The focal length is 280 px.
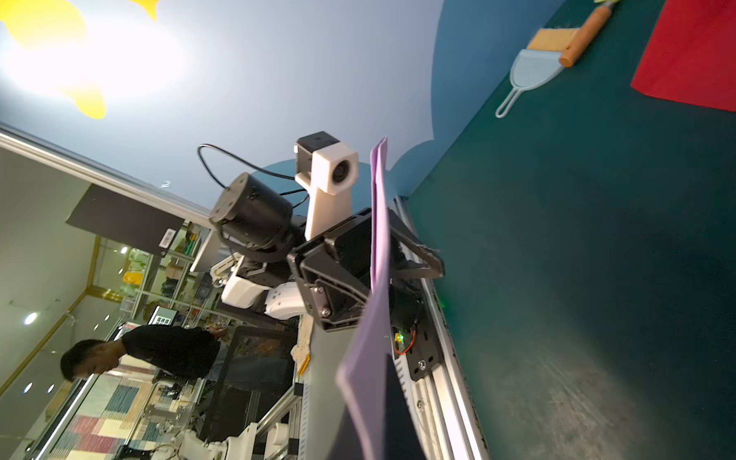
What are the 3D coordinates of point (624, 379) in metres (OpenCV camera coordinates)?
(0.229, 0.124, 0.256)

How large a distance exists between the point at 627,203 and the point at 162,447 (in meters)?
1.279

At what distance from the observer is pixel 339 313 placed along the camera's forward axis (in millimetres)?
231

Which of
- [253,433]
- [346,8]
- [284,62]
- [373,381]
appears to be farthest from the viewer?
[253,433]

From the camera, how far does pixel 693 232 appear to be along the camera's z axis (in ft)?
0.812

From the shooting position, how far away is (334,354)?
717 mm

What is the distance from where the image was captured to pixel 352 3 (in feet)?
1.586

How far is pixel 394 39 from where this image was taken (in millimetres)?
522

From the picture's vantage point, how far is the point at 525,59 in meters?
0.508

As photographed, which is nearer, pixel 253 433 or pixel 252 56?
pixel 252 56

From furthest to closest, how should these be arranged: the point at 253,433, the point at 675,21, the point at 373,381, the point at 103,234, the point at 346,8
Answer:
the point at 253,433 > the point at 103,234 > the point at 346,8 > the point at 675,21 > the point at 373,381

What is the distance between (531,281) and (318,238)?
283 mm

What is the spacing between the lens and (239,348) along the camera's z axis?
1405 mm

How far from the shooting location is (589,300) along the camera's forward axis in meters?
0.298

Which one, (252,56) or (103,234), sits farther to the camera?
(103,234)

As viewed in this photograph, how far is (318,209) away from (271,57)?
44.3 centimetres

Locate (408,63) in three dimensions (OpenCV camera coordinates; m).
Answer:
(0.084, -0.316, 0.547)

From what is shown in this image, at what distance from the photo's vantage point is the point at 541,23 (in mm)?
508

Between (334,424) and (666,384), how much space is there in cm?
54.8

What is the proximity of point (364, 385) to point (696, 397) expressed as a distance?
297 millimetres

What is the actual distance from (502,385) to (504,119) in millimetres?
412

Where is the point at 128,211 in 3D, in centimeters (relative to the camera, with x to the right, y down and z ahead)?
(-65.5, -5.0, 75.1)

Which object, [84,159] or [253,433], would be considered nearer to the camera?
[84,159]
